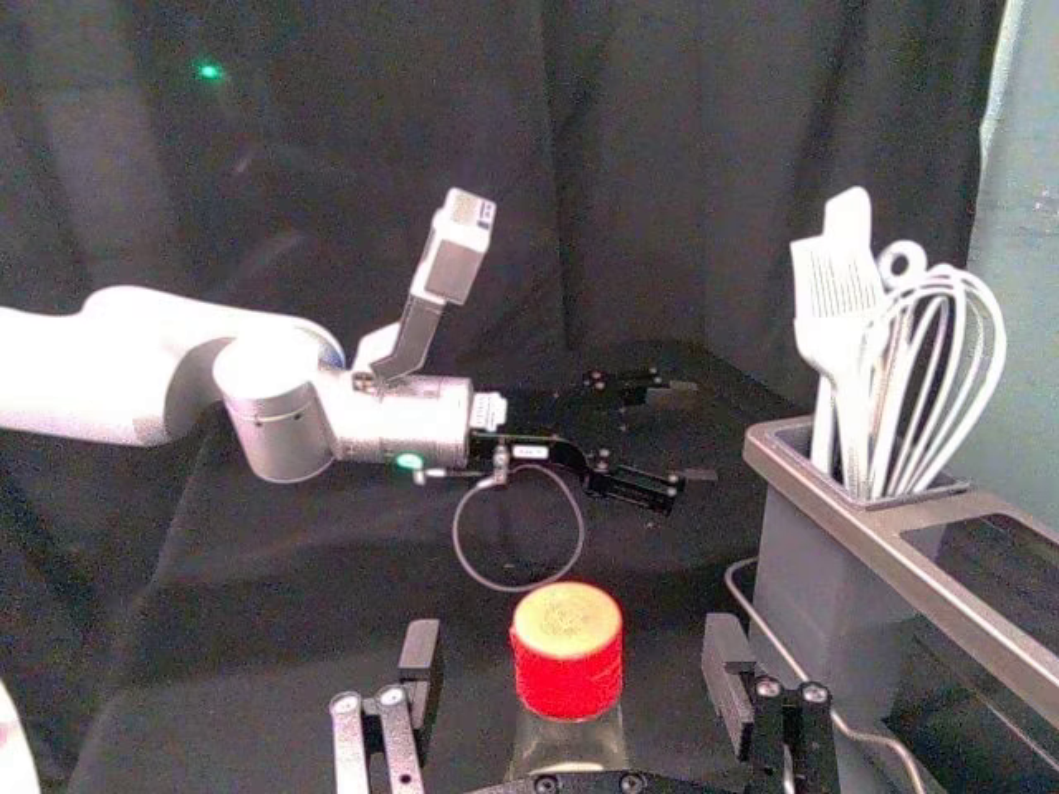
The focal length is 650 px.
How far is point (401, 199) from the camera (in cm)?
74.8
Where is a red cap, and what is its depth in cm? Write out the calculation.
Pixel: (568, 654)
Endpoints: (567, 581), (567, 720)
Size in the image = 720 − 581 = 139 px
Real size ≈ 3.6 cm
Depth = focal length × real size / size in the image = 650 × 3.6 / 139 = 16.8 cm
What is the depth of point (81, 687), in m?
0.937
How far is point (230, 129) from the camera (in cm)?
68.9
